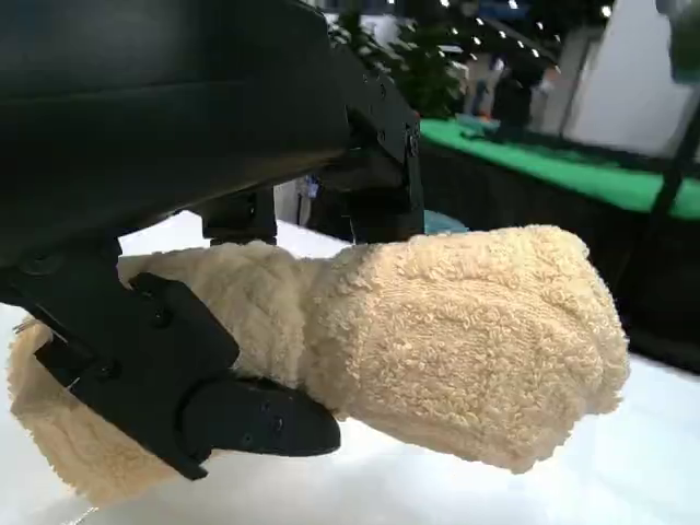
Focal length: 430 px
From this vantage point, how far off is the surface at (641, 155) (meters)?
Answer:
0.948
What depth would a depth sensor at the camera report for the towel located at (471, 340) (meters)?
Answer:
0.099
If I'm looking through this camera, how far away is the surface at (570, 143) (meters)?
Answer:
1.010
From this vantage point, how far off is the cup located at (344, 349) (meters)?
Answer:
Not in frame.
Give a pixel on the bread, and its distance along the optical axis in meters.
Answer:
Not in view.
